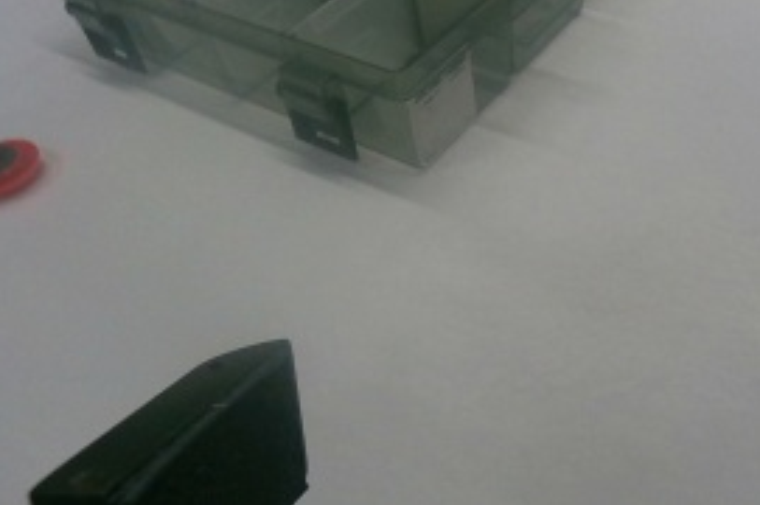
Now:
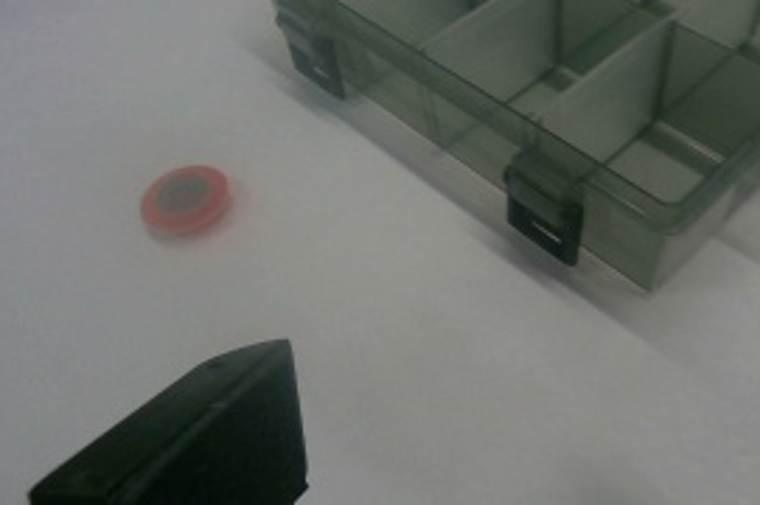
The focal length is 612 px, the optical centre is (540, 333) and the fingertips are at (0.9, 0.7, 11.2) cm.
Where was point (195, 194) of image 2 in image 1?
[8, 161]
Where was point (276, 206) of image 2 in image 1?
[89, 164]
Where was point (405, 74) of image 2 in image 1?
[184, 26]
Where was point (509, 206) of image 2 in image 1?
[293, 123]
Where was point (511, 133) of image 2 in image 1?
[273, 51]
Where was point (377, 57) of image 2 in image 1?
[159, 19]
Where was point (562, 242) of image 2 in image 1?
[341, 142]
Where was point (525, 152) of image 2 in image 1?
[287, 64]
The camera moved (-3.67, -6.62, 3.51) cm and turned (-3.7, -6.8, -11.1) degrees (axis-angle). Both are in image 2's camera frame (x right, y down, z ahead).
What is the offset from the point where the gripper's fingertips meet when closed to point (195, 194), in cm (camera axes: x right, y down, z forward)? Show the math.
Match in image 1: (8, 161)
Lens distortion: small
Without the rotation = (8, 161) rotated by (3.7, 6.8, 11.1) degrees = (155, 47)
Shift in y = 47 - 194 = -147 px
Pixels from centre = 47 - 333 = -286 px
Depth = (focal length · move down - pixels from centre · move ahead) / shift = (612 · (-6.62) - (-286) · 3.51) / (-147) = (-4051.44 - (-1003.86)) / (-147) = -3047.58 / (-147) = 20.7 cm
Right of the camera = (x - centre x) · depth / focal length = (195 - 540) · 20.7 / 612 = -11.7 cm
Down from the camera = (y - centre y) · depth / focal length = (194 - 333) · 20.7 / 612 = -4.7 cm
Offset = (right, down, depth) - fingertips = (-11.7, -4.7, 20.7) - (0.9, 0.7, 11.2) = (-12.6, -5.4, 9.5) cm
If I closed now, would that point be between the fingertips? no
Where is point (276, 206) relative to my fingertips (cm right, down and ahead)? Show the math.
Match in image 1: (89, 164)
Lens distortion: small
Without the rotation = (89, 164) rotated by (3.7, 6.8, 11.1) degrees = (225, 61)
Shift in y = 61 - 206 = -145 px
Pixels from centre = 61 - 333 = -272 px
Depth = (focal length · move down - pixels from centre · move ahead) / shift = (612 · (-6.62) - (-272) · 3.51) / (-145) = (-4051.44 - (-954.72)) / (-145) = -3096.72 / (-145) = 21.4 cm
Right of the camera = (x - centre x) · depth / focal length = (276 - 540) · 21.4 / 612 = -9.2 cm
Down from the camera = (y - centre y) · depth / focal length = (206 - 333) · 21.4 / 612 = -4.4 cm
Offset = (right, down, depth) - fingertips = (-9.2, -4.4, 21.4) - (0.9, 0.7, 11.2) = (-10.1, -5.1, 10.2) cm
If I closed now, would that point be between the fingertips? no
